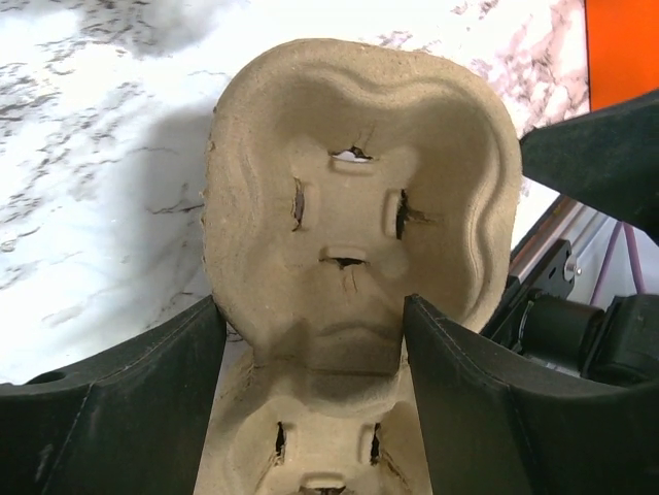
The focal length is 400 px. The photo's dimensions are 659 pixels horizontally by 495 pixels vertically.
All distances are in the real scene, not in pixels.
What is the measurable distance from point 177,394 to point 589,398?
91 millimetres

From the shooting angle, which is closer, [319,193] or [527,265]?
[319,193]

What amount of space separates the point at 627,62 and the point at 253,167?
1.366 ft

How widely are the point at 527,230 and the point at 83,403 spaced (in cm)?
39.2

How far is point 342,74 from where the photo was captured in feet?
0.406

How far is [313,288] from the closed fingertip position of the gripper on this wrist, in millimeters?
6

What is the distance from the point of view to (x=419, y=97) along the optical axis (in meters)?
0.129

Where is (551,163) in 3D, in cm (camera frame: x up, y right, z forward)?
(3.2, 7.8, 14.2)

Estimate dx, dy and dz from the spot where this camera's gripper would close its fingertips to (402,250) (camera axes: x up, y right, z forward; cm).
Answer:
(2.0, 3.4, 1.3)

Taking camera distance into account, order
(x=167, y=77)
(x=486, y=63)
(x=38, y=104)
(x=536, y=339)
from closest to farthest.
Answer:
(x=38, y=104), (x=167, y=77), (x=486, y=63), (x=536, y=339)

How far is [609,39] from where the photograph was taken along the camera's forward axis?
1.225 feet

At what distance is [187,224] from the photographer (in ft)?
0.593

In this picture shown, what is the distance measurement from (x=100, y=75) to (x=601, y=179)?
190 millimetres

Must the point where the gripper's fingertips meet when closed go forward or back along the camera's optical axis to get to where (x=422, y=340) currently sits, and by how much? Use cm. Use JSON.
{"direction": "back", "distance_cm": 2.9}

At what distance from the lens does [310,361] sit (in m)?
0.140

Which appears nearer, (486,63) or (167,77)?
(167,77)

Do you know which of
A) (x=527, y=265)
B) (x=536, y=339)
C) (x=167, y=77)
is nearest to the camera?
(x=167, y=77)

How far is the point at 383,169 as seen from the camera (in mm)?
158

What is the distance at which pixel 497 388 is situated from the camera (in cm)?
6.7

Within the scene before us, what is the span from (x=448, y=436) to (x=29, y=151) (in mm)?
163

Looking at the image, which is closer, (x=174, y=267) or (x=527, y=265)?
(x=174, y=267)

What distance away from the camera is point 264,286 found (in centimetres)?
13.9

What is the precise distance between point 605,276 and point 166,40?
0.574 m

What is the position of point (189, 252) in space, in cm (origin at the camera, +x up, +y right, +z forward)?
(0.0, -6.5, 18.4)

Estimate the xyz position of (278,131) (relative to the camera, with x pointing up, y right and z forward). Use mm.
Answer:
(41, -18, 136)

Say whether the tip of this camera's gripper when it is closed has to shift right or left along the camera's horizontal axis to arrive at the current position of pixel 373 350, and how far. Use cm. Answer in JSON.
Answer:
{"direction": "right", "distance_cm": 2.1}

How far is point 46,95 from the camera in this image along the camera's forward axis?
14.1cm
